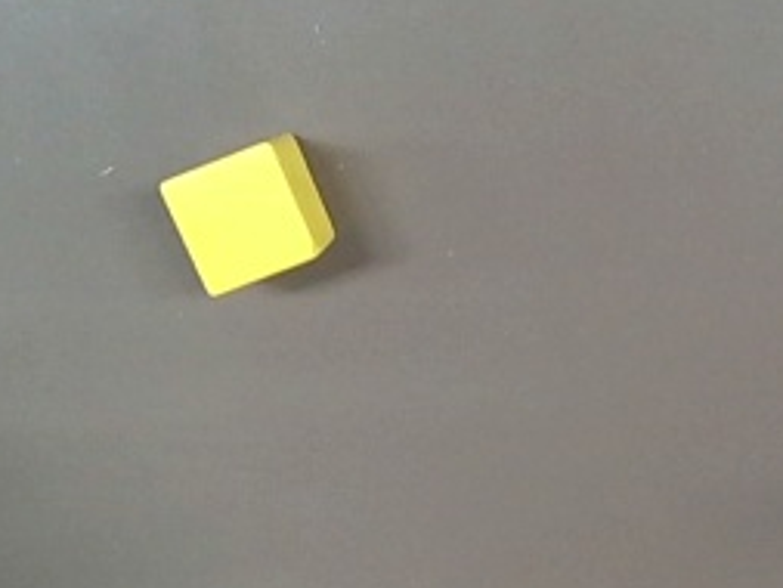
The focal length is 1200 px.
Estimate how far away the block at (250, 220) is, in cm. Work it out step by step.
True size: about 4.8 cm
Edge pixels: (226, 158), (272, 273)
Size in pixels = sqrt((272 - 226)^2 + (273 - 158)^2) = 124 px
Depth = focal length * true size / size in pixels = 1200 * 4.8 / 124 = 46.5 cm
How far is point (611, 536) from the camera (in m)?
0.567
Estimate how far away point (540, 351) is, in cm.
54.0
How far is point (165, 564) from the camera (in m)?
0.579
